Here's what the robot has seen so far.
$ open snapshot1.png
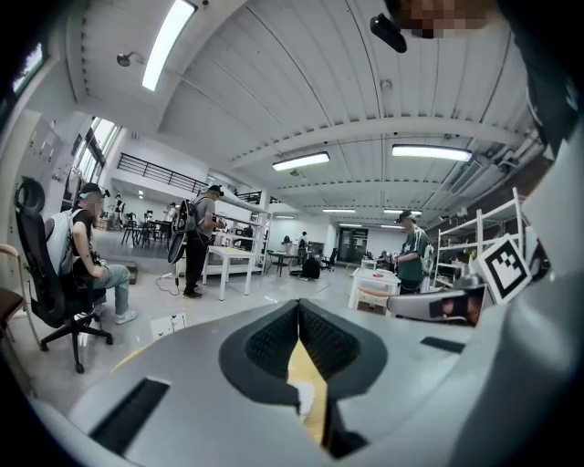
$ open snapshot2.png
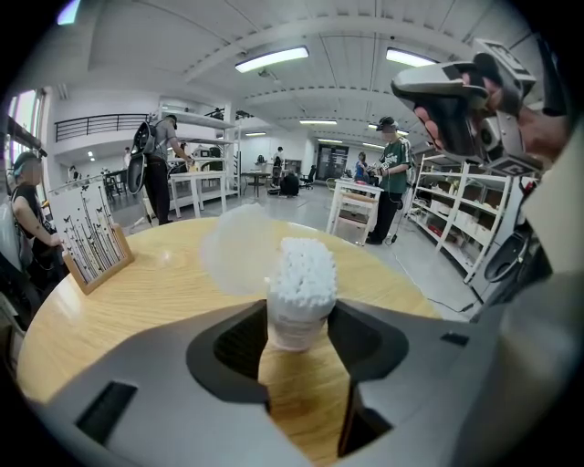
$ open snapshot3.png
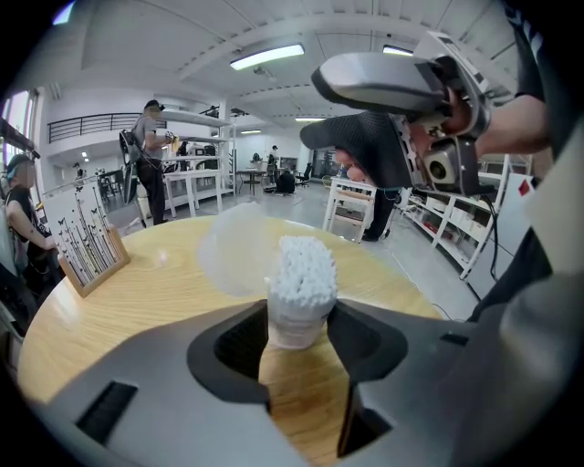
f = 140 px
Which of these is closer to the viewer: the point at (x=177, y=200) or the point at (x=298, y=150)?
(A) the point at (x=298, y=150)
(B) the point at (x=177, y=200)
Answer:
(B)
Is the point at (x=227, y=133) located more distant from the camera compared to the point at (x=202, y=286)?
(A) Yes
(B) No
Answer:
(A)
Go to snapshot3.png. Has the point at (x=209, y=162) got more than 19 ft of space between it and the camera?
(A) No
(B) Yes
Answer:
(A)
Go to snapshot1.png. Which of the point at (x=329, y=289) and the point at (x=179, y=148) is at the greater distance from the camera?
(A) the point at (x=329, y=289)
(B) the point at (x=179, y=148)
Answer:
(A)
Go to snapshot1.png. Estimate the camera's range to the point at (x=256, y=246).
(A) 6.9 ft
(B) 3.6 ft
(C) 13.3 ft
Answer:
(C)
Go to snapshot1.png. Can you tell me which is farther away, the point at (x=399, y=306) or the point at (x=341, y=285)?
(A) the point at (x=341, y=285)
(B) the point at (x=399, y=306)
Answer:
(A)
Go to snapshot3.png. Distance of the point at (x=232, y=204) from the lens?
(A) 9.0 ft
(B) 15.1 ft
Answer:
(A)
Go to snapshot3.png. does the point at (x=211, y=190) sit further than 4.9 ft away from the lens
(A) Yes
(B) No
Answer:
(A)
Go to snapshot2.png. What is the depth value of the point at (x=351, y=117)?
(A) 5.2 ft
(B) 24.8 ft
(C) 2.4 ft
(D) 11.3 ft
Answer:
(D)
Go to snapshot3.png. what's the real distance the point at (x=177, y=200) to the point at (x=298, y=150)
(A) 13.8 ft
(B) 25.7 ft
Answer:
(A)
